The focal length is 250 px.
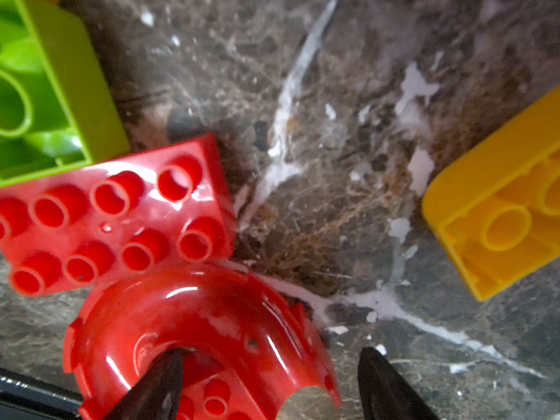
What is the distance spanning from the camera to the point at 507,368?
125 mm

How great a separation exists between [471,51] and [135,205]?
0.102m

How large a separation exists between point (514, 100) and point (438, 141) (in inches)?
0.94

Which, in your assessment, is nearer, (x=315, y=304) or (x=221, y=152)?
(x=221, y=152)

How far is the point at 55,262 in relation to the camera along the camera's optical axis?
0.070 metres

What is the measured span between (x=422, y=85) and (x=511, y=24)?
0.085 feet

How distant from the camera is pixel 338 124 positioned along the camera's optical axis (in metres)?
0.080

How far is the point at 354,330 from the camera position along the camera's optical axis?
4.34 inches

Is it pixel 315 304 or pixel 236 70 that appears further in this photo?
pixel 315 304

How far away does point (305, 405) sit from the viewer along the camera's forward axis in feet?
0.411

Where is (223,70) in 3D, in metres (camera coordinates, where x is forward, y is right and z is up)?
(0.073, -0.017, 0.037)

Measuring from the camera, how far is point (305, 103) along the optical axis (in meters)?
0.078

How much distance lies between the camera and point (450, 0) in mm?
71

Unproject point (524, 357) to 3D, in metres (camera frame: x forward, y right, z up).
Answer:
(0.123, 0.116, -0.066)

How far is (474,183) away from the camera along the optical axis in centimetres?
7.2

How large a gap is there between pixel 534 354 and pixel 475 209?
0.105 m

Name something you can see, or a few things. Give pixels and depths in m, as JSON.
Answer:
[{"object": "yellow brick", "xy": [534, 198], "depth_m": 0.071}, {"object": "green brick", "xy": [1, 101], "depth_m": 0.057}, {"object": "red arch", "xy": [208, 319], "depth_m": 0.079}, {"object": "red eight-stud brick", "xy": [102, 221], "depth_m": 0.067}]
